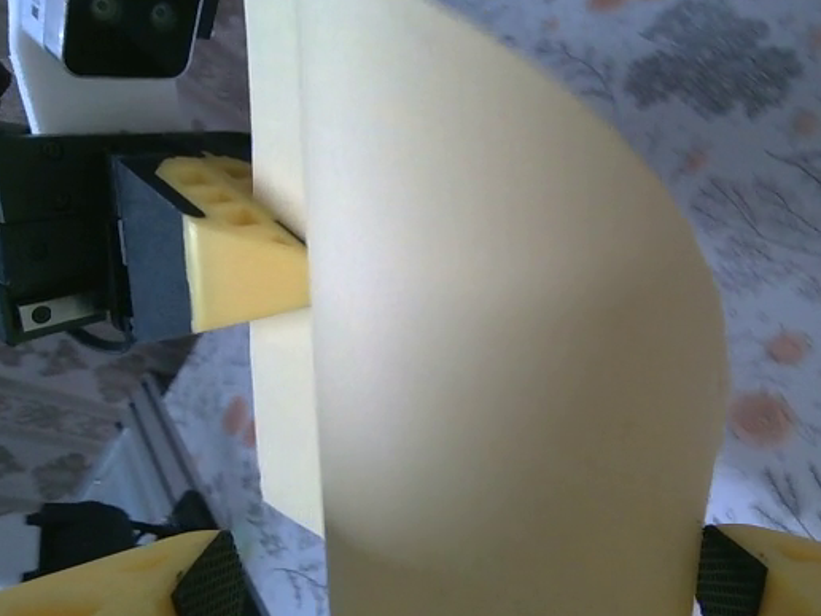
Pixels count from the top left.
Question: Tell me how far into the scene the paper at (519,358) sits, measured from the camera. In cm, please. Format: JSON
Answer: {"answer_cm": 7.9}

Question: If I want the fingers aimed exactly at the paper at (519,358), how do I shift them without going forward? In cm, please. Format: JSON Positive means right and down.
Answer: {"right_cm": 0.6, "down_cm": -3.4}

